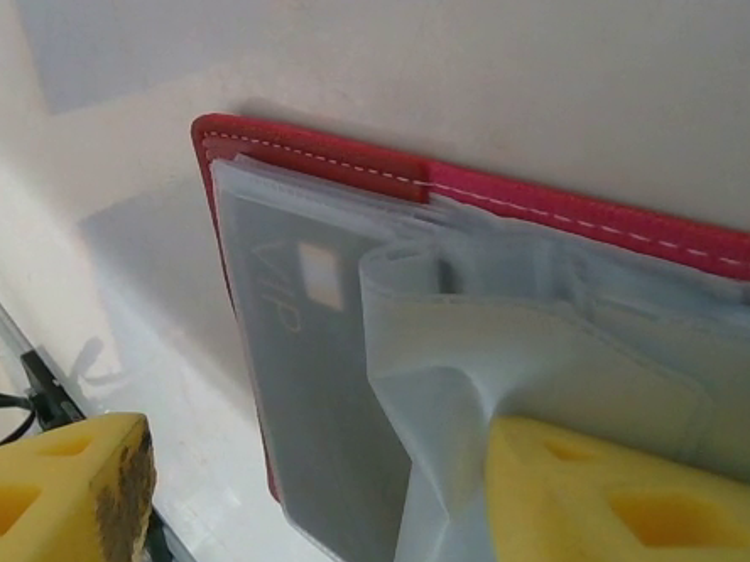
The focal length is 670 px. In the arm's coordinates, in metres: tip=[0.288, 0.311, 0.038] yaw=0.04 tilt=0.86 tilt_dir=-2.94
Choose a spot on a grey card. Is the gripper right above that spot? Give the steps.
Grey card: at (311, 341)
Where the gripper would land: (447, 350)
Error right in the picture ≈ -0.019 m
Error up in the picture ≈ -0.003 m
Picture right, in the arm's axes = (cos(yaw), sin(yaw)) = (cos(0.04), sin(0.04)) = (0.999, 0.040)
Picture up, in the arm's axes = (-sin(yaw), cos(yaw)) = (-0.040, 0.999)
Move = error right * picture right + error up * picture up = -0.019 * (0.999, 0.040) + (-0.003) * (-0.040, 0.999) = (-0.019, -0.004) m
Goal = tip + move = (0.288, 0.311) + (-0.019, -0.004) = (0.269, 0.307) m
Length of the move = sqrt((-0.019)^2 + (-0.004)^2) = 0.019 m
Lined up (within 0.02 m)? 0.019 < 0.02, so yes
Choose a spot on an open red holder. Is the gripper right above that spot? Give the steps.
Open red holder: at (331, 164)
Where the gripper would land: (447, 350)
Error right in the picture ≈ -0.024 m
Error up in the picture ≈ 0.026 m
Picture right, in the arm's axes = (cos(yaw), sin(yaw)) = (cos(0.04), sin(0.04)) = (0.999, 0.040)
Picture up, in the arm's axes = (-sin(yaw), cos(yaw)) = (-0.040, 0.999)
Move = error right * picture right + error up * picture up = -0.024 * (0.999, 0.040) + 0.026 * (-0.040, 0.999) = (-0.025, 0.025) m
Goal = tip + move = (0.288, 0.311) + (-0.025, 0.025) = (0.263, 0.336) m
Length of the move = sqrt((-0.025)^2 + 0.025^2) = 0.035 m
Lined up (within 0.02 m)? 0.035 >= 0.02, so no
